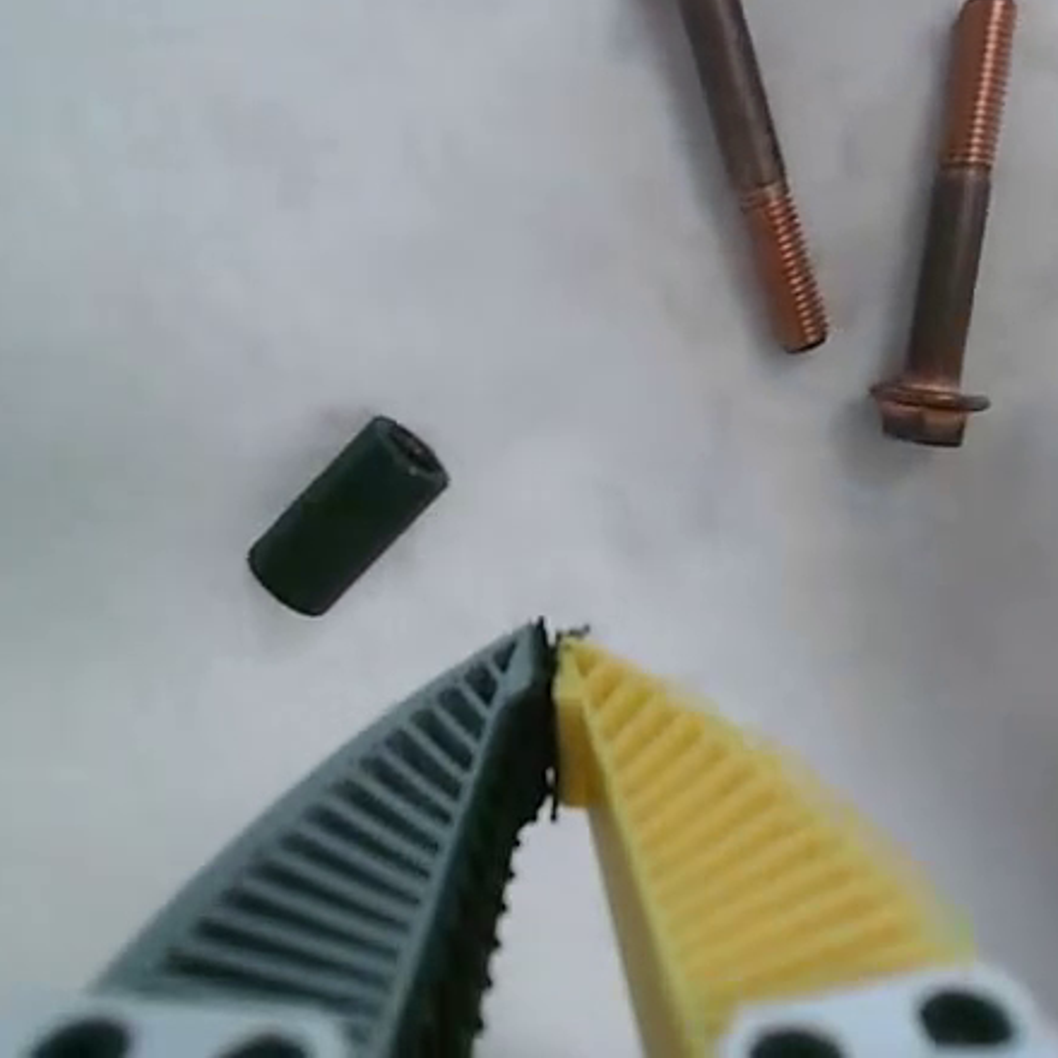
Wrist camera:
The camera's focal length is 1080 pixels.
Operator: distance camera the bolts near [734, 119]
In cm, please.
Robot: That's 18.8 centimetres.
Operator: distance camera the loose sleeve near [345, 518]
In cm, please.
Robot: That's 19.3 centimetres.
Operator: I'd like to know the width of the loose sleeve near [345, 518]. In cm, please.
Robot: My estimate is 1.8 centimetres.
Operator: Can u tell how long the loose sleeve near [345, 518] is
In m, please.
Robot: Approximately 0.039 metres.
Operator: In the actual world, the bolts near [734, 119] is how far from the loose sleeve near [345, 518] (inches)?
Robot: They're about 3.8 inches apart.
